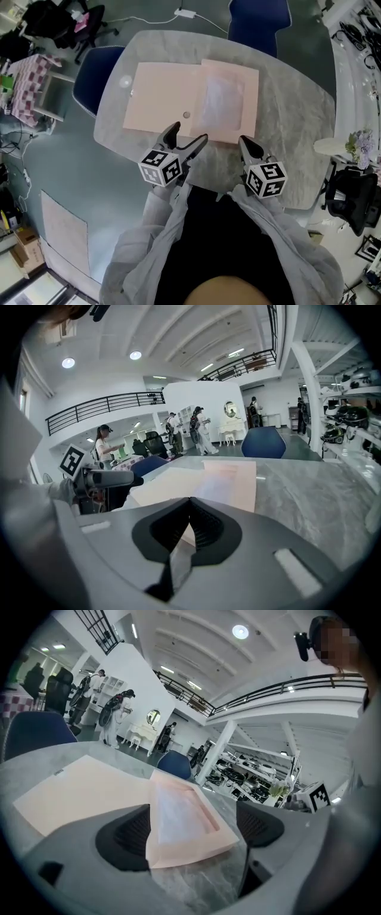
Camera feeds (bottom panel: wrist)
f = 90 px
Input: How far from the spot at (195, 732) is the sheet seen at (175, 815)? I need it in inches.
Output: 216.7 in
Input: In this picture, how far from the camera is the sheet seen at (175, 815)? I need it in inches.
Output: 9.6 in
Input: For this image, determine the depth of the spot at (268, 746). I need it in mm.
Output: 3116 mm
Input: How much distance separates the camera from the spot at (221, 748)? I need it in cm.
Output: 274.9 cm
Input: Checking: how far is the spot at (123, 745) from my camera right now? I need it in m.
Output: 2.366 m
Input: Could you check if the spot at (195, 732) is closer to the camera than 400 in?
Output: Yes
